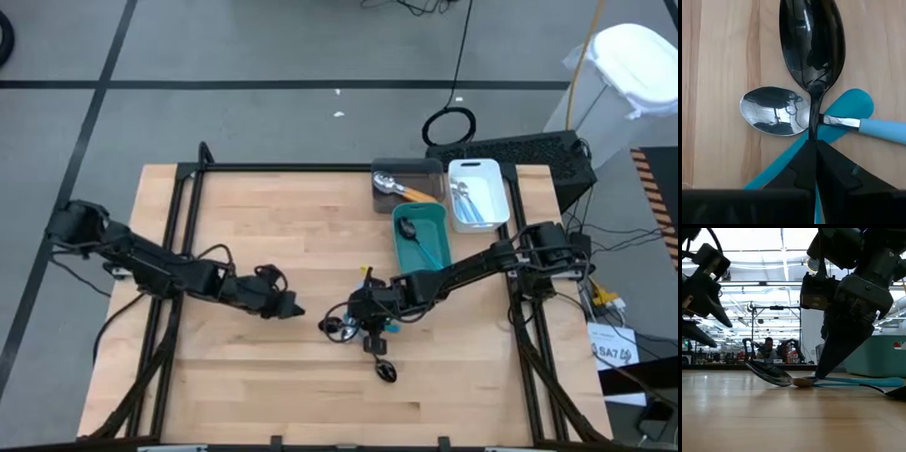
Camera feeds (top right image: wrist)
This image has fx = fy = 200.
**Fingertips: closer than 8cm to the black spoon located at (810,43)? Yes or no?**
yes

